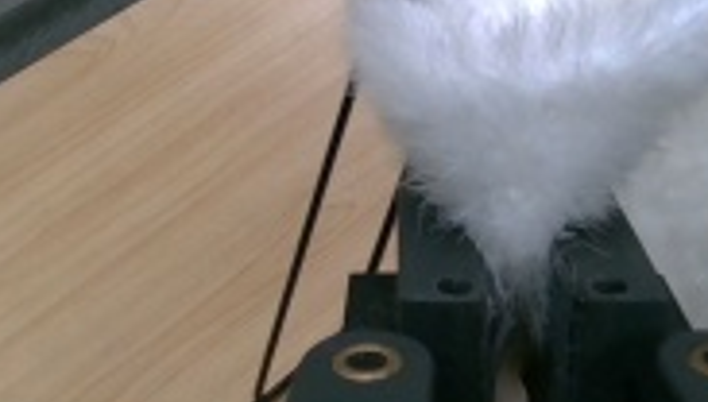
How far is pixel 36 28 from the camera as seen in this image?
1343mm

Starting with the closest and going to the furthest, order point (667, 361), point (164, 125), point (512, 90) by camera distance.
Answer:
1. point (667, 361)
2. point (512, 90)
3. point (164, 125)

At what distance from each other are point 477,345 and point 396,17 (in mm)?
37

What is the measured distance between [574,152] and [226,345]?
10.33 inches

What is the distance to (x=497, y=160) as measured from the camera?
0.093m

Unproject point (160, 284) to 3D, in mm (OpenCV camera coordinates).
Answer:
(-80, 35, 356)

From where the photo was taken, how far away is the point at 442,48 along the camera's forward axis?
0.091 meters

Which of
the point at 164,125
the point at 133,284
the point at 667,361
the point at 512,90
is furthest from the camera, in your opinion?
the point at 164,125

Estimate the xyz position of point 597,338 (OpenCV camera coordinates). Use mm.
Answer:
(23, 13, 78)

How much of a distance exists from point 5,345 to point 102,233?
6.0 cm

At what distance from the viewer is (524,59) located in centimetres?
9.0

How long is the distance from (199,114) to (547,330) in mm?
339

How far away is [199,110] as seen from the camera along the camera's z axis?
412 millimetres

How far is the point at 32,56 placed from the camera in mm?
1303

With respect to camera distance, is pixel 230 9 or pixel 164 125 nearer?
pixel 164 125

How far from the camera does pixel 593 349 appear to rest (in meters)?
0.079

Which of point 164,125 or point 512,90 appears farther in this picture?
point 164,125

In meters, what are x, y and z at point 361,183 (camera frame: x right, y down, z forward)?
(0.004, -0.008, 0.376)

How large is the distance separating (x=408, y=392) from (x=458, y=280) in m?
0.018

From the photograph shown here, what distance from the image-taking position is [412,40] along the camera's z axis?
92 mm

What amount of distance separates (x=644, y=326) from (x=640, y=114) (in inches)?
1.05

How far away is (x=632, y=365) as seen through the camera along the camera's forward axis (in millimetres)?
78
